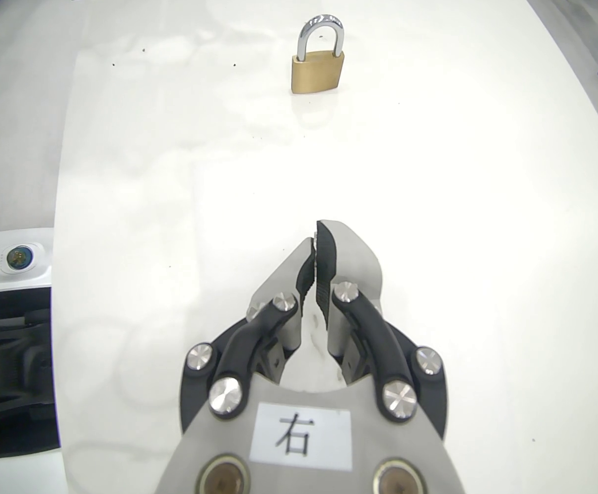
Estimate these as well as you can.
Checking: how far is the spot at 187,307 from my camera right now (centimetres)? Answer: 16.8 cm
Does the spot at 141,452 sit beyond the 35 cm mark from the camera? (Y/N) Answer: N
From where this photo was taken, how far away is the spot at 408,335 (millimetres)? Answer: 171 mm
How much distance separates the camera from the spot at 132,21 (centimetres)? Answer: 22.8 cm
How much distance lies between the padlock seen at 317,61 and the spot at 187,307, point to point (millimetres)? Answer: 219 mm
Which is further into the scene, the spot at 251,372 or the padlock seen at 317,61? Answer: the padlock seen at 317,61
